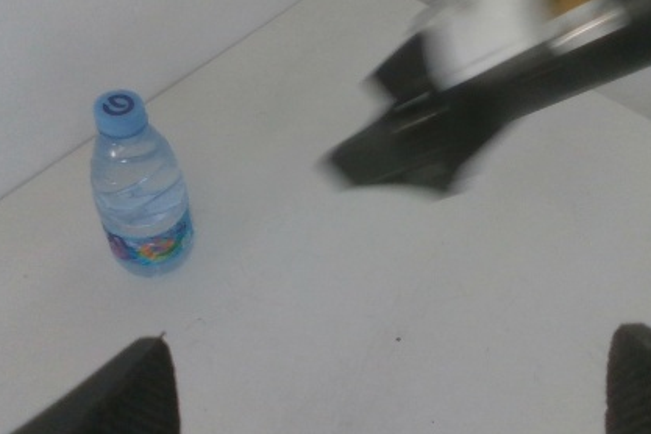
Do we move right or left to line up with the bottle seen at x=142, y=188? Reply in plain English.
Answer: With respect to the fingers, the bottle seen at x=142, y=188 is located on the left.
How far does the TCP still need to travel forward to reach the level of the bottle seen at x=142, y=188? Reply in plain English.
Answer: In the gripper's forward direction, the gap from the tips to the bottle seen at x=142, y=188 measures 36.0 cm.
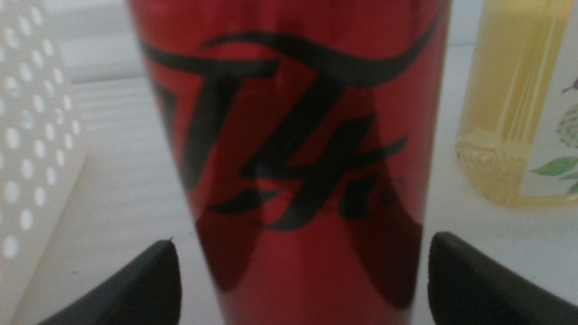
Do we move right or left to line up with the dustbin seen at x=37, y=171? Reply in plain English.
Answer: With respect to the fingers, the dustbin seen at x=37, y=171 is located on the left.
How far does the TCP still need to travel forward to reach the level of the dustbin seen at x=37, y=171? Reply in plain English.
Answer: In the gripper's forward direction, the gap from the tips to the dustbin seen at x=37, y=171 measures 8.6 cm.
